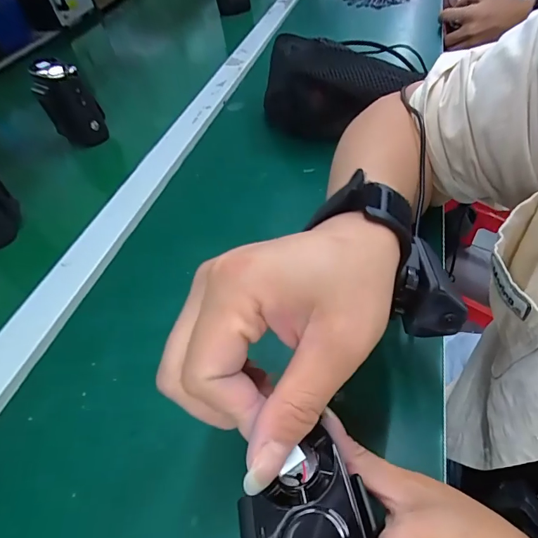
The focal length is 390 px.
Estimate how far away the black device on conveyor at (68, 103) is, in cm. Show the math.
Edge pixels: (40, 59), (96, 146)
Real size ≈ 12.4 cm
Apparent size = sqrt((96 - 40)^2 + (146 - 59)^2) = 103 px
Distance from the camera = focal length * real size / apparent size = 390 * 12.4 / 103 = 47.0 cm
